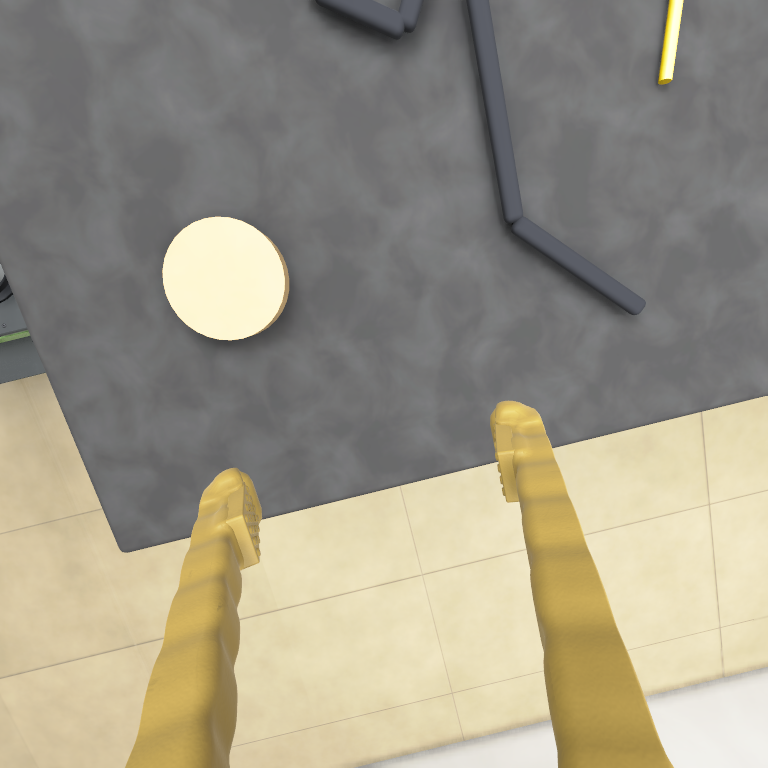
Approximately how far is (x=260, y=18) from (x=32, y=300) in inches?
11.94

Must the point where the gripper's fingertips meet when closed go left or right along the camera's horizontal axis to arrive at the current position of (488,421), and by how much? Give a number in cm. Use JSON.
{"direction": "right", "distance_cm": 10.6}

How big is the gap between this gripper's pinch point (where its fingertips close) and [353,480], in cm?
25.0

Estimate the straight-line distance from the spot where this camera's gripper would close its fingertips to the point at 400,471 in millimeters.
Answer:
248

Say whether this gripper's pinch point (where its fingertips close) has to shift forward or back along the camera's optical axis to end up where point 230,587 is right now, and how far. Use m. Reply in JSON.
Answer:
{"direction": "back", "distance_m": 0.061}

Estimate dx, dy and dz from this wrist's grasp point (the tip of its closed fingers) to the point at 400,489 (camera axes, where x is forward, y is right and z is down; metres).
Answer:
(1.042, 0.052, 0.275)

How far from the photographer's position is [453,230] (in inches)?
14.54

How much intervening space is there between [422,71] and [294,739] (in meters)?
1.78

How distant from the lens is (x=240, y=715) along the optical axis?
134.1 cm

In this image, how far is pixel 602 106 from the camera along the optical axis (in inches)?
13.98

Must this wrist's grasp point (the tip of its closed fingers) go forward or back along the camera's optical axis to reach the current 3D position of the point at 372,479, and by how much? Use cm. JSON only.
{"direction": "forward", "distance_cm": 24.1}

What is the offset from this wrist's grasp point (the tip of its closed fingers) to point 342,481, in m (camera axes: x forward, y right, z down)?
(0.240, -0.037, 0.064)

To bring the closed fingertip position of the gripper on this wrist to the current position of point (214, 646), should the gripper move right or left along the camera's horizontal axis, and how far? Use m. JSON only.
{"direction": "left", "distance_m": 0.030}

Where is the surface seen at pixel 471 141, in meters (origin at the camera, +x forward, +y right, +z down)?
(0.356, 0.075, -0.207)

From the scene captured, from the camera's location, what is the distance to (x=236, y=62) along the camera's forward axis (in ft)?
1.10

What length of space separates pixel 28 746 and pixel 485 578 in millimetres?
1547

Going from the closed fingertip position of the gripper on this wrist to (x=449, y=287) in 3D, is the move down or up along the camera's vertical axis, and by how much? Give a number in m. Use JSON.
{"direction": "up", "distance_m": 0.119}

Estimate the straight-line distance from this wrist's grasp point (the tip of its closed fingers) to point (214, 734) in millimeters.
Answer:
108

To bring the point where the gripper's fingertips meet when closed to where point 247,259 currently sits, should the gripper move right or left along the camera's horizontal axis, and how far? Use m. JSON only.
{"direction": "left", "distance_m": 0.109}

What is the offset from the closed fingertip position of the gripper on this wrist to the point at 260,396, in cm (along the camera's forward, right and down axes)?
(22.0, -11.2, -2.0)
